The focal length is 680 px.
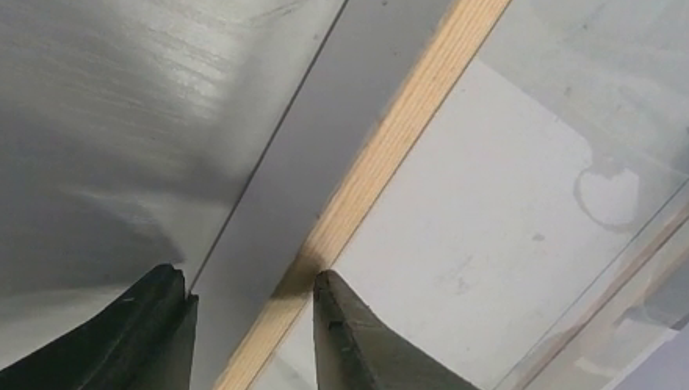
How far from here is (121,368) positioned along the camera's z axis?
8.7 cm

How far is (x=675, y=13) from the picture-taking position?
0.22 m

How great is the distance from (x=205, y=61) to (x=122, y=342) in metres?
0.05

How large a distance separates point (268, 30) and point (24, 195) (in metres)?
0.05

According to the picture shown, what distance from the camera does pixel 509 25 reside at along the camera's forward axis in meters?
0.17

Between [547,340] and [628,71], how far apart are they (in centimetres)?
25.3

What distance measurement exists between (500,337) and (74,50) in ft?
1.04

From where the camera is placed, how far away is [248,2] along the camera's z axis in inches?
4.41

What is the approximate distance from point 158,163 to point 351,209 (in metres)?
0.04

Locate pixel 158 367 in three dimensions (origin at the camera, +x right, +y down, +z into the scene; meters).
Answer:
(-0.029, 0.027, 0.104)

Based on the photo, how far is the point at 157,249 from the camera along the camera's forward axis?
14.0cm

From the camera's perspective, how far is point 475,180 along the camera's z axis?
0.22 metres

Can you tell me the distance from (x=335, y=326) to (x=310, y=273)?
5.2 centimetres

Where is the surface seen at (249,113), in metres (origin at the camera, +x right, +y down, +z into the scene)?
(-0.019, -0.016, 0.130)

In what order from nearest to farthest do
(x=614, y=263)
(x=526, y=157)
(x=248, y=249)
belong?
(x=248, y=249) → (x=526, y=157) → (x=614, y=263)

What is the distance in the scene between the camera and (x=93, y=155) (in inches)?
4.42

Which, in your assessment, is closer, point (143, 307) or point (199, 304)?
point (143, 307)

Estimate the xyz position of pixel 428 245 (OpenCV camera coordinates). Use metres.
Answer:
(0.027, 0.017, 0.227)

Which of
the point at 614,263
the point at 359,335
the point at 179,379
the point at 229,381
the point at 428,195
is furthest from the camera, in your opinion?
the point at 614,263

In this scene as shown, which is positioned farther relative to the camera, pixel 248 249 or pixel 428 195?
pixel 428 195

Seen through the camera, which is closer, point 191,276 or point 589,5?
point 191,276

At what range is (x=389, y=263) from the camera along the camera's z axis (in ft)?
0.72

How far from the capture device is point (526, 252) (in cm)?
30.0
